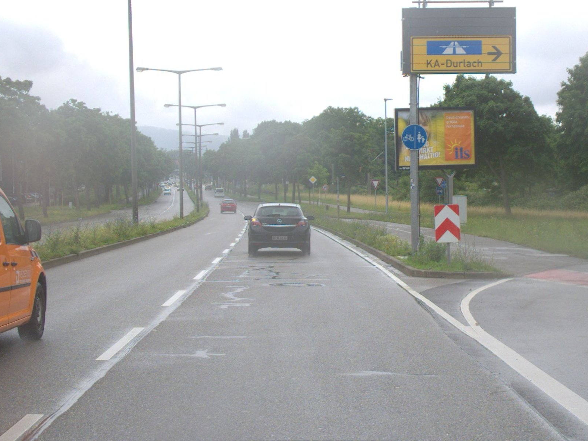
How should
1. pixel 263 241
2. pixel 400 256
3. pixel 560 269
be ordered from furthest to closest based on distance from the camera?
pixel 263 241, pixel 400 256, pixel 560 269

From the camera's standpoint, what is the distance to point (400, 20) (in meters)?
28.7

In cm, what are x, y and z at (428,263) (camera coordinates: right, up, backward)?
(275, -88, -2566)

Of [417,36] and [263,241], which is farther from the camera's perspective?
[263,241]

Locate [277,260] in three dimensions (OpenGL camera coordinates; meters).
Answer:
(-0.40, -0.96, -30.81)

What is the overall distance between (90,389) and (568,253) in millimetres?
25373

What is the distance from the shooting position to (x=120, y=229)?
3874 cm

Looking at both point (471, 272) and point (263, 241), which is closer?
point (471, 272)

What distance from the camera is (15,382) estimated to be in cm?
1026

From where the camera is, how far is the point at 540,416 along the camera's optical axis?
8890mm

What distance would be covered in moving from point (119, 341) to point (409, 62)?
16.8m

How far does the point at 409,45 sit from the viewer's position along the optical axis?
28730 mm

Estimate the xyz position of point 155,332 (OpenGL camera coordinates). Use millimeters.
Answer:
(-1576, -1263, -14344)

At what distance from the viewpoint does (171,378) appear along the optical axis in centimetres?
1062

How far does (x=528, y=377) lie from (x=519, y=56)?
18728mm

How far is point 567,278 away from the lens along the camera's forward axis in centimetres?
2562

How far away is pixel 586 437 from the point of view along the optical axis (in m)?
8.08

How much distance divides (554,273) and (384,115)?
5392mm

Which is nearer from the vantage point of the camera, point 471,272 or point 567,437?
point 567,437

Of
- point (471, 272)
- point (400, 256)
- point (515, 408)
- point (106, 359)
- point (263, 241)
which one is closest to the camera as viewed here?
point (515, 408)

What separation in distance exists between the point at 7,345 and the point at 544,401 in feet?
15.4

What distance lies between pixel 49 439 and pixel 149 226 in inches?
1549

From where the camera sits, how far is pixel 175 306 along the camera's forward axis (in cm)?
1753
